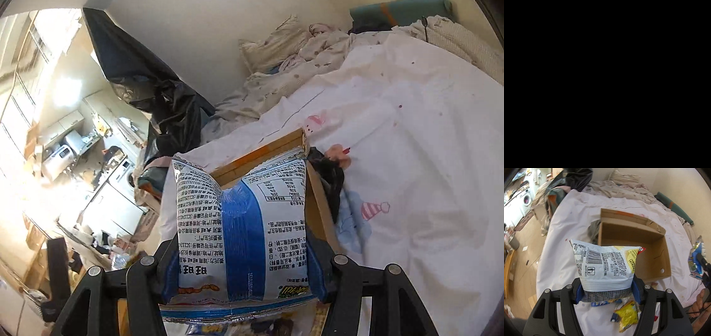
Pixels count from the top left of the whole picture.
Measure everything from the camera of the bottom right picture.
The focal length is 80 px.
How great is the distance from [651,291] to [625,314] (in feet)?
0.62

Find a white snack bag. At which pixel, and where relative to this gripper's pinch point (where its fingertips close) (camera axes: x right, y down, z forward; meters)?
(606, 263), offset (-0.002, -0.021, -0.044)

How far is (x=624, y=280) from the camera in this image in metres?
0.08

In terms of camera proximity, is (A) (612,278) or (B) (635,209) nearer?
(A) (612,278)

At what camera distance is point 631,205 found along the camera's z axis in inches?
25.19

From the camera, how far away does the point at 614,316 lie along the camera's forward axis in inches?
8.02

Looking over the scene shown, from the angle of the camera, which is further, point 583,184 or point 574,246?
point 583,184

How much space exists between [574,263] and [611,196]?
758 mm

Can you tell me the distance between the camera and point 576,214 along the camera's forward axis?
0.40 m

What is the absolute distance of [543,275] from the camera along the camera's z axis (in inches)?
9.26

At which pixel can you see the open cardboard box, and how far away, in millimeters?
(650, 250), 362 millimeters

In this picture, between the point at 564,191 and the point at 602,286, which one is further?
the point at 564,191

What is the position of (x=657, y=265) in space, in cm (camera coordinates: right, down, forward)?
(23.3, 6.7, 31.7)

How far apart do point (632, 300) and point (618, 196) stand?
34.58 inches

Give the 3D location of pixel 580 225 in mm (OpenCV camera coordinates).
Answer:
(-146, -137, 394)

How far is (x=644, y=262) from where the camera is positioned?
333 millimetres

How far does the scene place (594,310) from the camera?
0.21m

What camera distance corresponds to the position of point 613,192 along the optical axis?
2.293ft
